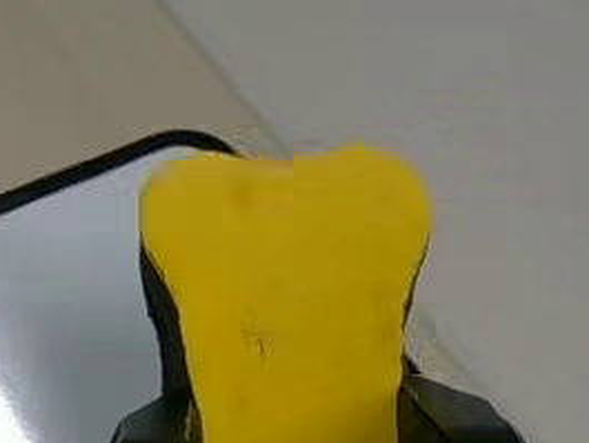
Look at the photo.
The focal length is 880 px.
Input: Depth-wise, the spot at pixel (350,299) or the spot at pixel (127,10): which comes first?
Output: spot at pixel (350,299)
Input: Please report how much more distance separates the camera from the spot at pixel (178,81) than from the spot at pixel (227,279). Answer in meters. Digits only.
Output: 0.457
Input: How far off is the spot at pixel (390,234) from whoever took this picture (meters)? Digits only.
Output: 0.107
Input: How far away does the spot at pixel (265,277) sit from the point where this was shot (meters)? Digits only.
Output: 0.101
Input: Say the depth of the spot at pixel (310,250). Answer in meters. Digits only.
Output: 0.104
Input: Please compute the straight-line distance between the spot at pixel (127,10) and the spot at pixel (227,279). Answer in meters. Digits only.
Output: 0.524
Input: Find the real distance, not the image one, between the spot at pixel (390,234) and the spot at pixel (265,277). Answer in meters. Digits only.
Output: 0.016
